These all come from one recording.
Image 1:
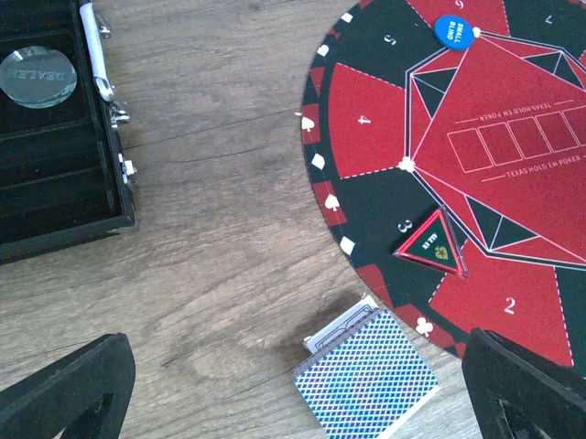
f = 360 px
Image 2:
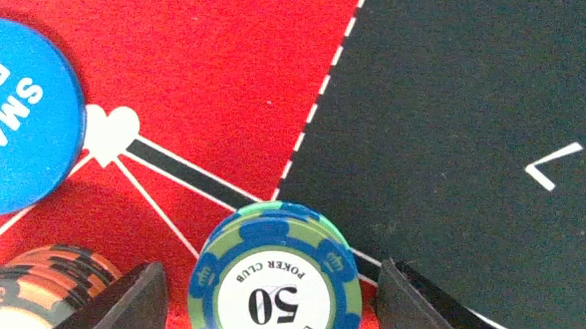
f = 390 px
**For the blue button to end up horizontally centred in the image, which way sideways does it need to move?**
right

